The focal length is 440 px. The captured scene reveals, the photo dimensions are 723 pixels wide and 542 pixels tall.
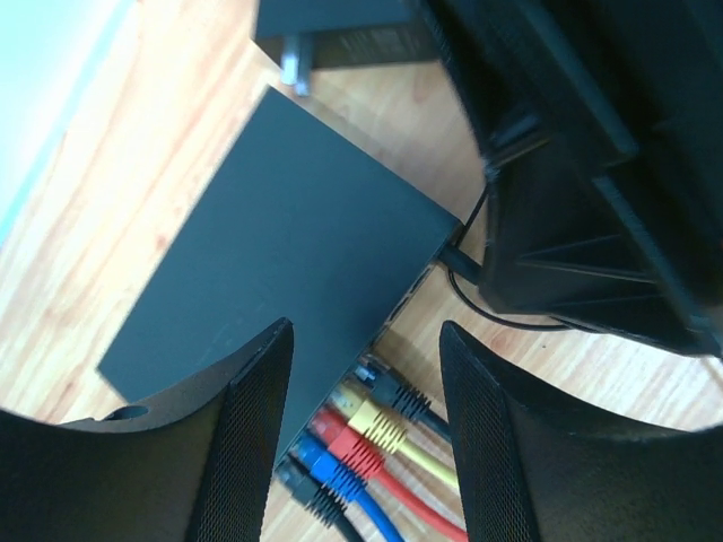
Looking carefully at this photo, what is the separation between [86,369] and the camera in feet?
0.806

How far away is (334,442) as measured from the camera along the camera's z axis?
182 millimetres

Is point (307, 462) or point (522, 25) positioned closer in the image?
point (522, 25)

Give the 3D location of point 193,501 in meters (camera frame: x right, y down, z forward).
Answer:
(-0.027, 0.035, 0.066)

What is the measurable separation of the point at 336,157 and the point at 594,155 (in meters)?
0.116

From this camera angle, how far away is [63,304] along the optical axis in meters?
0.251

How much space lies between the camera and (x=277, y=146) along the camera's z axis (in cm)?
18.2

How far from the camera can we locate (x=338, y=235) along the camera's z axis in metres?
0.174

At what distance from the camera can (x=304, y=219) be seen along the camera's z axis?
0.178 m

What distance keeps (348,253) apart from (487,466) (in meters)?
0.100

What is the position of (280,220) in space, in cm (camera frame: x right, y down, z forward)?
(-3.6, -2.2, 18.1)

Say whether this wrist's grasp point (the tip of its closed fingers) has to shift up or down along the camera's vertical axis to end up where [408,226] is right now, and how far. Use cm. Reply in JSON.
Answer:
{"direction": "up", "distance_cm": 3.8}

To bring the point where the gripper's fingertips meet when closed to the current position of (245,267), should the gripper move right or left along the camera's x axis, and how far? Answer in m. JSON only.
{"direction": "left", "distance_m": 0.051}

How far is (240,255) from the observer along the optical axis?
0.613ft

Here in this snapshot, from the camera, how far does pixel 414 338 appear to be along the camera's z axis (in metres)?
0.190

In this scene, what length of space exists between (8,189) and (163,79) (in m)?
0.127

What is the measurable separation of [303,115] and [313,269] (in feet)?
0.206

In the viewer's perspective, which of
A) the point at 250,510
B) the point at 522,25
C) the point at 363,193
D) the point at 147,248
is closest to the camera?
the point at 522,25

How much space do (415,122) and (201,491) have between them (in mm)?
163

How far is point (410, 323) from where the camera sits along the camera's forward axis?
19.0 cm

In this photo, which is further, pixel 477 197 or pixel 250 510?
pixel 477 197

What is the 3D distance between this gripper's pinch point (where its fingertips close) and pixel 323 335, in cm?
3.1

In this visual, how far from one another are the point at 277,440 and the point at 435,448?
0.289ft

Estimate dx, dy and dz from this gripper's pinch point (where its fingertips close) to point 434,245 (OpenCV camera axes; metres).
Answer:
(0.025, -0.031, 0.013)

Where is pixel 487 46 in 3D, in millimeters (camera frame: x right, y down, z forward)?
(20, -38, 74)

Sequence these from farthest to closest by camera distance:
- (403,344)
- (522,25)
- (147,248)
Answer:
(147,248) → (403,344) → (522,25)
